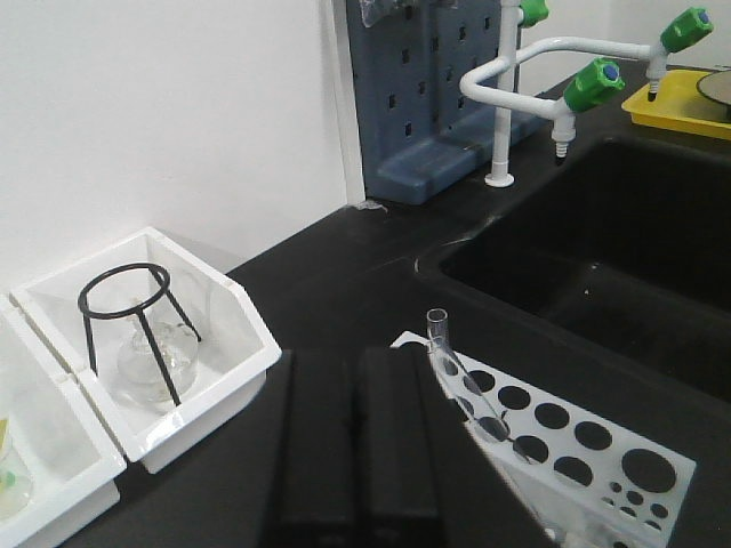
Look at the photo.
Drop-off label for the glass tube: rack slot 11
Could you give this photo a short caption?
A laboratory bench with glassware, a test tube rack and taps over a basin.
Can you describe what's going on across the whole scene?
A dark lab bench holds white trays on the left, one containing a black ring stand and a glass vessel. A white rack with round holes holds a glass tube near the front. Behind it are a black sink, white taps with green handles, a blue board with holes and part of a yellow tray.
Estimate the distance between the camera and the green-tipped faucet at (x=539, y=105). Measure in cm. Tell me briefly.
64.2 centimetres.
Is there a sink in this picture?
Yes, a black one.
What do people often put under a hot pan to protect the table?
A trivet
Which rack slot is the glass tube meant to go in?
Rack slot 11
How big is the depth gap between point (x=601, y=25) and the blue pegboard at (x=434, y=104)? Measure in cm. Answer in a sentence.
It's 39.1 centimetres deeper.
